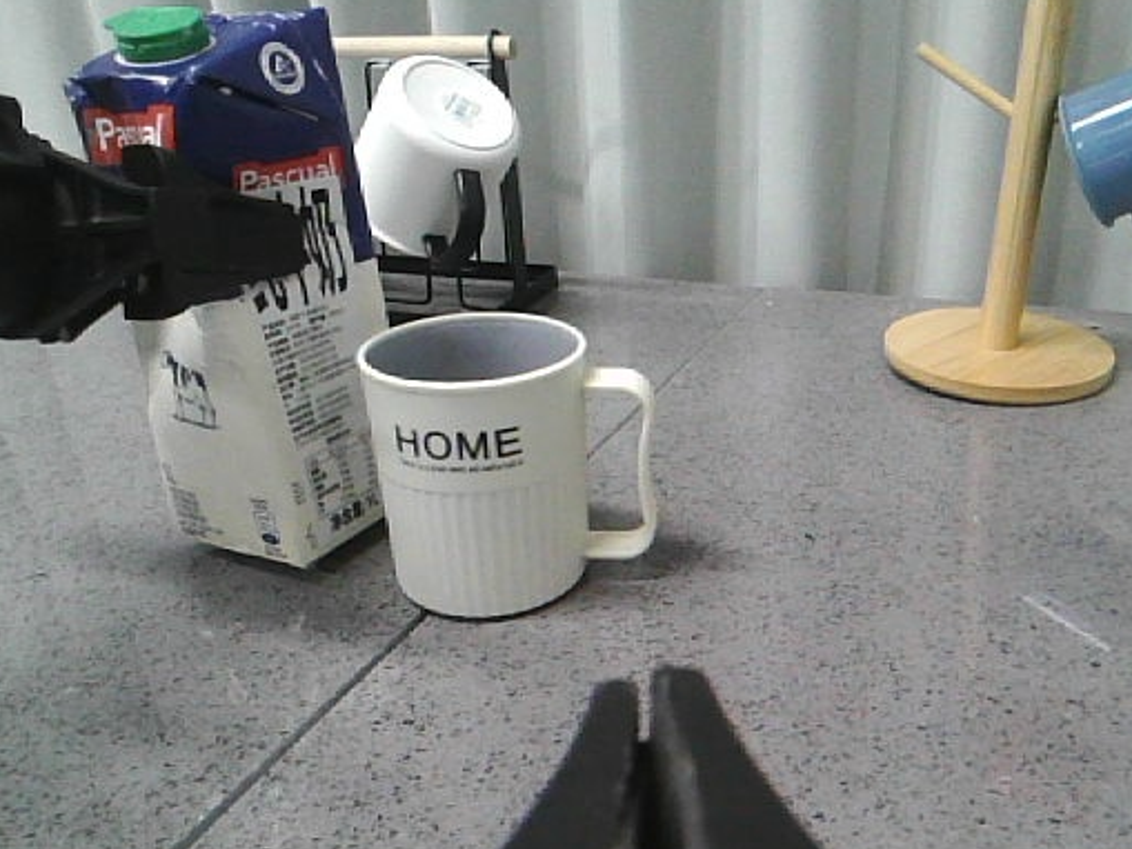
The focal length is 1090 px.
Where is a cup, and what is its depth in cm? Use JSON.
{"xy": [474, 396], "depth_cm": 36.6}
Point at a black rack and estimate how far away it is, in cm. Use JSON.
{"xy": [519, 281], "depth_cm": 75.0}
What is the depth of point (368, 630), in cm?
40.5
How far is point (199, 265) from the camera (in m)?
0.352
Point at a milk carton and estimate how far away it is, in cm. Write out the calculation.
Location: (252, 381)
Endpoints: (187, 8), (301, 565)
Apparent span = √((301 − 187)² + (565 − 8)²) = 569 px
Actual span ≈ 20.0 cm
Depth = focal length × actual span / apparent span = 1090 × 20.0 / 569 = 38.3 cm
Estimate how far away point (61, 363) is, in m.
0.684
